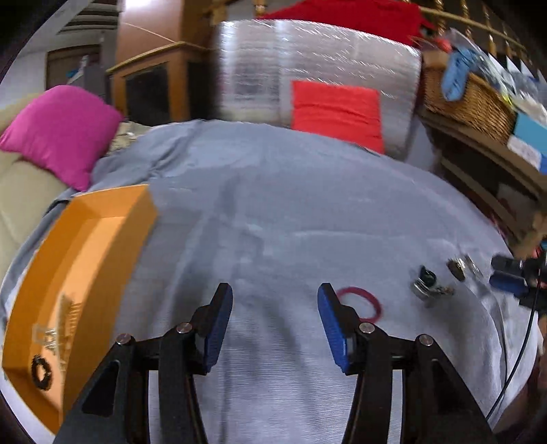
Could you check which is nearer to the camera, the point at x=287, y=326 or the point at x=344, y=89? The point at x=287, y=326
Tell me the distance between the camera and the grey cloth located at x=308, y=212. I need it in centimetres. 35.2 cm
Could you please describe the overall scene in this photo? A black gripper reaches in from the bottom of the view over a wide surface covered with a grey cloth, where a few small objects lie on the right and an open box sits on the left. Cushions, a shiny silver panel and wooden furniture are visible around and behind the surface, along with a basket on a shelf at the right.
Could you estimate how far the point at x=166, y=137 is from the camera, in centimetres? 51.7 cm
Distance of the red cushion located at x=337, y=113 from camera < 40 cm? No
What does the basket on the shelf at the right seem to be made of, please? Woven wicker or a similar material.
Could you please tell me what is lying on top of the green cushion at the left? The cushion at the left is bright pink rather than green, and nothing appears to be lying on top of it.
